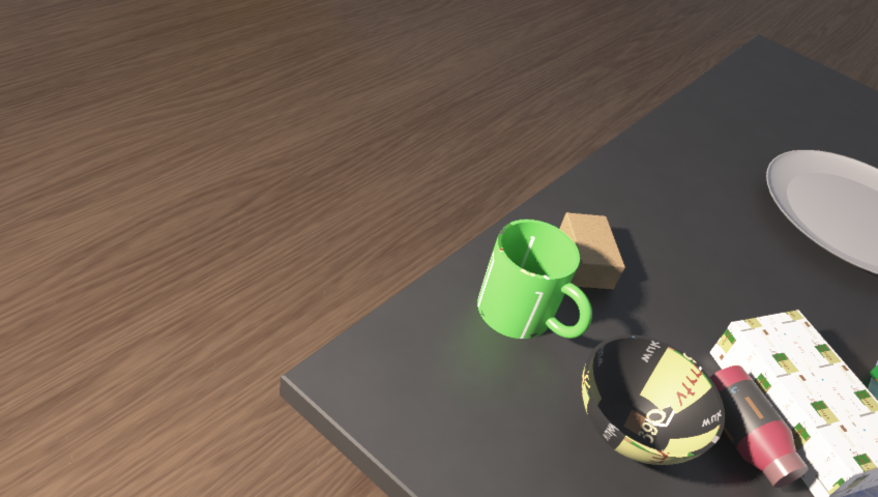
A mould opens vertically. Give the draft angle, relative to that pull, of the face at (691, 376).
approx. 15 deg
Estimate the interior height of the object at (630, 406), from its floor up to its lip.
approx. 5.2 cm
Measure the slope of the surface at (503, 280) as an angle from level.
approx. 90 deg
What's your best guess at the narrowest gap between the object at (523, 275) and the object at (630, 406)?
approx. 2.3 cm
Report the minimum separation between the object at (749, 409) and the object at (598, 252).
approx. 13.2 cm
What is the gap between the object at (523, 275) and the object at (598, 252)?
approx. 3.6 cm
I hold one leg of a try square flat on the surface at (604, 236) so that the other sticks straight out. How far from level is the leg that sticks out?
approx. 90 deg
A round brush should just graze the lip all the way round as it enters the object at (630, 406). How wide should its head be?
approx. 10.6 cm
